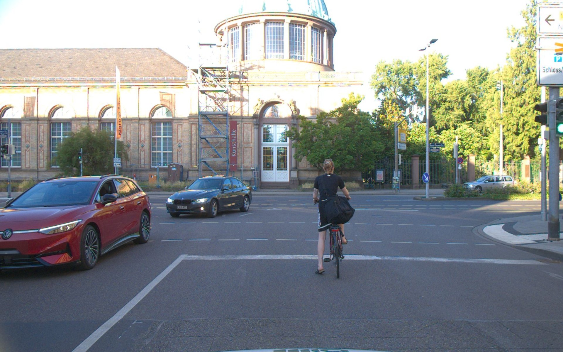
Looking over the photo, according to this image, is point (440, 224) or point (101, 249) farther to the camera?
point (440, 224)

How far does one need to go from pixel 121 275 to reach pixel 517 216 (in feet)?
49.7

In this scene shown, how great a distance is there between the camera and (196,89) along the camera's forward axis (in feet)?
146

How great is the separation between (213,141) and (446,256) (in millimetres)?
37128

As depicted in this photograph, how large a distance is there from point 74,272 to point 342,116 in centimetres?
3566

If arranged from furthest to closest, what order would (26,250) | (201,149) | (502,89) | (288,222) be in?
(502,89), (201,149), (288,222), (26,250)

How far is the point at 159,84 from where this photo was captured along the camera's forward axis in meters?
45.2

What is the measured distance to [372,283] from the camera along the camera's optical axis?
22.4 ft

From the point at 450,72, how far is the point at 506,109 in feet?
117

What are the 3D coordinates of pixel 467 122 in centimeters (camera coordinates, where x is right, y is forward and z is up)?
(2797, 7314, 747)

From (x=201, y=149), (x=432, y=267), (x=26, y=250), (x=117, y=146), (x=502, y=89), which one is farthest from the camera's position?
(x=502, y=89)

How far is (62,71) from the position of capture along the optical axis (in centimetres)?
4826

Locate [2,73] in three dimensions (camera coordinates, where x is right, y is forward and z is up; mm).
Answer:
(-28790, 48010, 9629)

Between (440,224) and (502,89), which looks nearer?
(440,224)

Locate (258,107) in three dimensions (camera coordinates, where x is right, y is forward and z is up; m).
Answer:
(-2.56, 44.30, 5.84)

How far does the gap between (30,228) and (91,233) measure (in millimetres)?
923

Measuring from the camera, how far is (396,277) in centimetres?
724

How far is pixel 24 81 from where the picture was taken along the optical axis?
151 ft

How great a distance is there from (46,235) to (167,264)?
6.49ft

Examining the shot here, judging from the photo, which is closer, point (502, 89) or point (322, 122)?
point (322, 122)

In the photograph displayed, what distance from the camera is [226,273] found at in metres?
7.47

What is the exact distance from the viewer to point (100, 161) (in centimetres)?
4109

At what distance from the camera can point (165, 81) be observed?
45413mm
